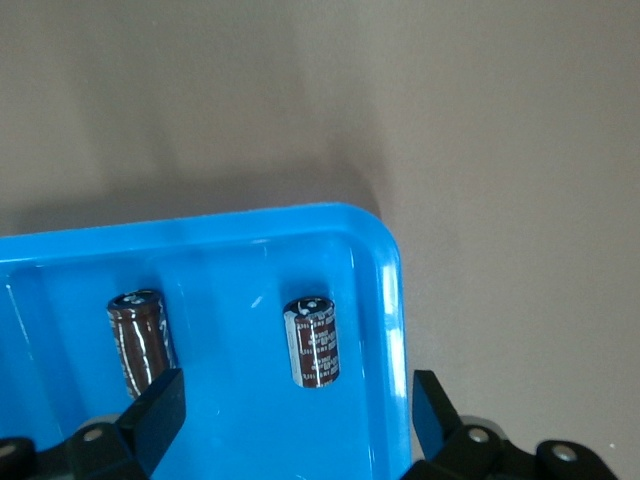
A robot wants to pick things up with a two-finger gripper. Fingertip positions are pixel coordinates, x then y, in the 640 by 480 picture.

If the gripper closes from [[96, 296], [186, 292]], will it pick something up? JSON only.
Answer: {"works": true}

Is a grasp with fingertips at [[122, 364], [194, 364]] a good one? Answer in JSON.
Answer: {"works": true}

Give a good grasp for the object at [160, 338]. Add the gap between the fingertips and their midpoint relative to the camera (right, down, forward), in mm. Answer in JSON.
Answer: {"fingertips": [[128, 277], [169, 376]], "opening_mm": 70, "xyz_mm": [-108, 53, 241]}

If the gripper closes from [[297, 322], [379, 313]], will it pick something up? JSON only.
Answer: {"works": false, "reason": "finger_hits_object"}

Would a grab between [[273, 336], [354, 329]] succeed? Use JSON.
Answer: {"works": true}

